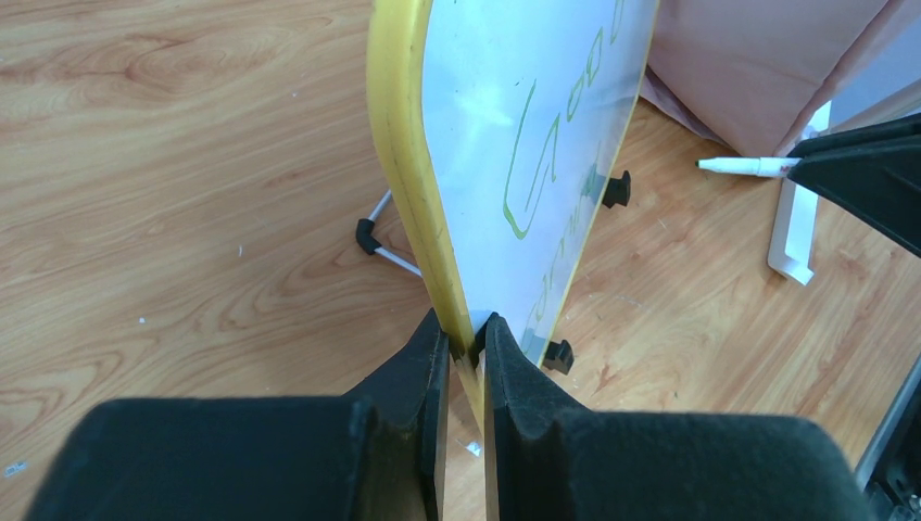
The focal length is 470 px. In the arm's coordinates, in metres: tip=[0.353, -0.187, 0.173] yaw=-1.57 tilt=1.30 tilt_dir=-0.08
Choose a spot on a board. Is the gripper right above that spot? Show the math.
Board: pixel (503, 78)
Spot straight below the gripper: (466, 323)
Error right in the image ≈ -0.014 m (measured in the arm's xy plane; from this camera angle, the point appears right of the landing spot)
Error up in the image ≈ 0.035 m
Image right, in the arm's axes = (cos(yaw), sin(yaw)) = (cos(-1.57), sin(-1.57)) = (0.001, -1.000)
Image up, in the arm's axes = (-sin(yaw), cos(yaw)) = (1.000, 0.001)
Move = error right × image right + error up × image up = -0.014 × (0.001, -1.000) + 0.035 × (1.000, 0.001) = (0.035, 0.014) m
Target = tip + move = (0.353, -0.187) + (0.035, 0.014) = (0.388, -0.173) m
Length of the move = √(0.035² + 0.014²) = 0.038 m
Lined up (within 0.02 m)? 0.038 ≥ 0.02, so no
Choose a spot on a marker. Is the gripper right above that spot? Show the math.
Marker: pixel (766, 167)
Spot straight below the gripper: (466, 323)
Error right in the image ≈ 0.166 m
Error up in the image ≈ 0.106 m
Image right, in the arm's axes = (cos(yaw), sin(yaw)) = (cos(-1.57), sin(-1.57)) = (0.001, -1.000)
Image up, in the arm's axes = (-sin(yaw), cos(yaw)) = (1.000, 0.001)
Move = error right × image right + error up × image up = 0.166 × (0.001, -1.000) + 0.106 × (1.000, 0.001) = (0.106, -0.166) m
Target = tip + move = (0.353, -0.187) + (0.106, -0.166) = (0.459, -0.353) m
Length of the move = √(0.106² + (-0.166)²) = 0.197 m
Lined up (within 0.02 m)? 0.197 ≥ 0.02, so no
